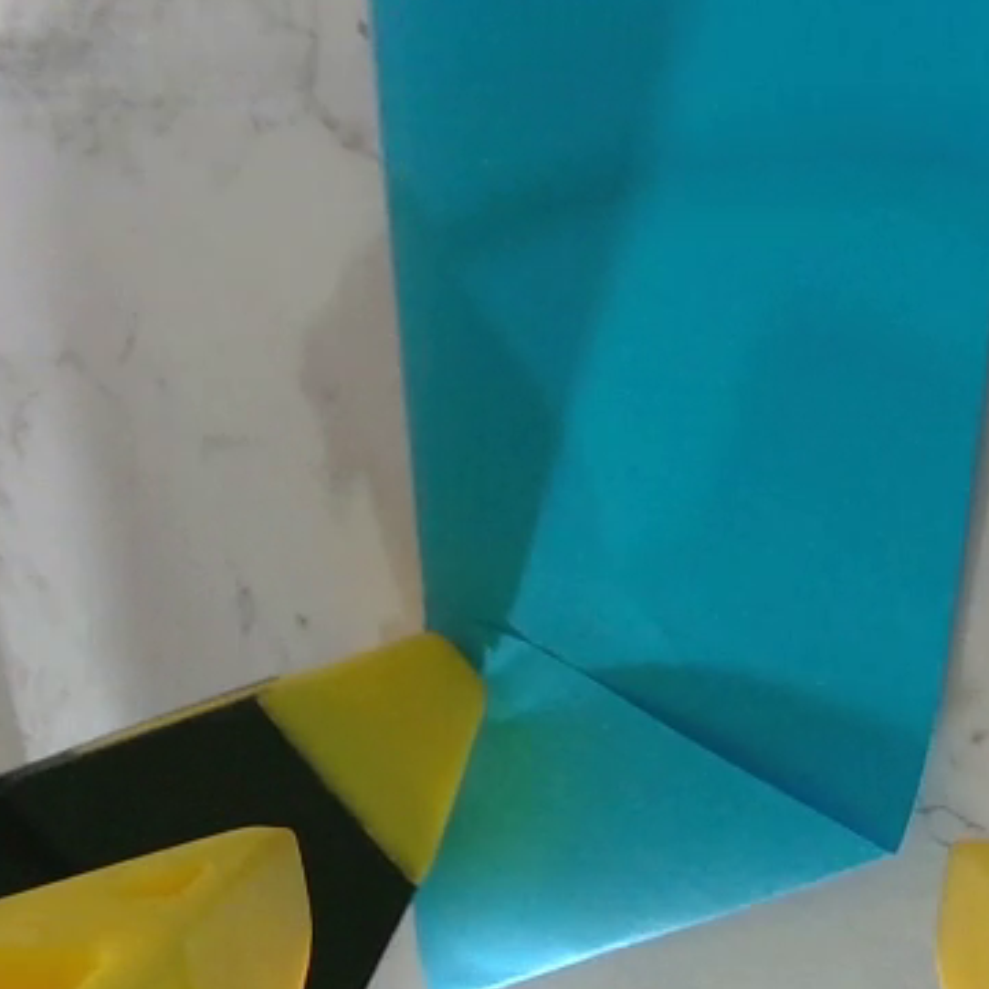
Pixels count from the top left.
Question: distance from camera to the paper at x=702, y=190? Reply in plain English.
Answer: From the lens, the paper at x=702, y=190 is about 128 millimetres away.

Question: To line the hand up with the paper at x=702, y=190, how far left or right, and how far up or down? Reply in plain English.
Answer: The lateral and vertical move bringing the gripper in line with the paper at x=702, y=190 is 9 millimetres to the right and 49 millimetres up.

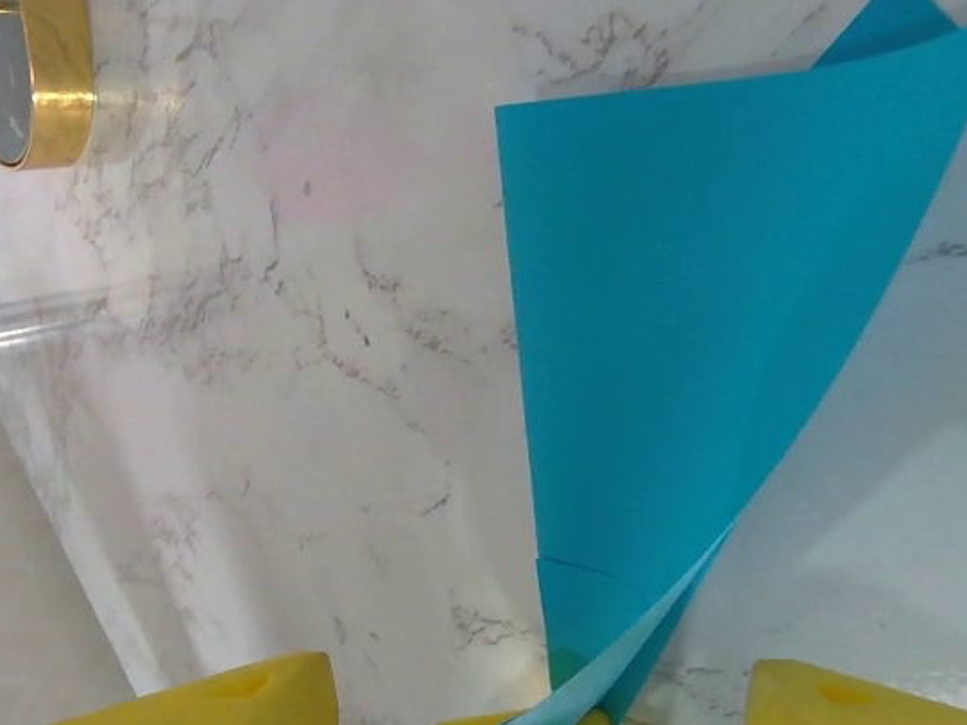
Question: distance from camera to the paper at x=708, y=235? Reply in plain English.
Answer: From the lens, the paper at x=708, y=235 is about 118 millimetres away.

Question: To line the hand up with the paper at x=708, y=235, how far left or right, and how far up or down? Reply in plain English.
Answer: The lateral and vertical move bringing the gripper in line with the paper at x=708, y=235 is 27 millimetres to the right and 51 millimetres up.

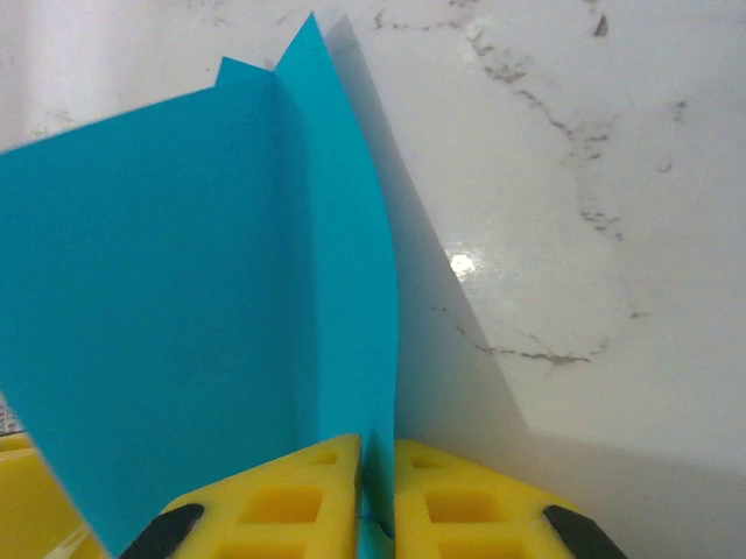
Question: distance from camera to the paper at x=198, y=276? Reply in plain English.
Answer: From the lens, the paper at x=198, y=276 is about 96 millimetres away.

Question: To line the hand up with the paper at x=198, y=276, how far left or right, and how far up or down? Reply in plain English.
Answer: The lateral and vertical move bringing the gripper in line with the paper at x=198, y=276 is 37 millimetres to the left and 33 millimetres up.

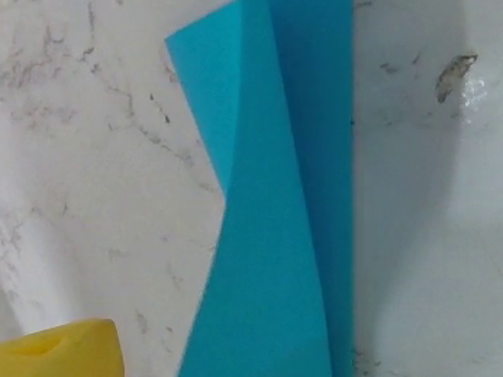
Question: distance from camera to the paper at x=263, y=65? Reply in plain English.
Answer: From the lens, the paper at x=263, y=65 is about 142 millimetres away.

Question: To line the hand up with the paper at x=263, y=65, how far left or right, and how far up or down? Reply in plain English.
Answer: The lateral and vertical move bringing the gripper in line with the paper at x=263, y=65 is 17 millimetres to the left and 28 millimetres up.

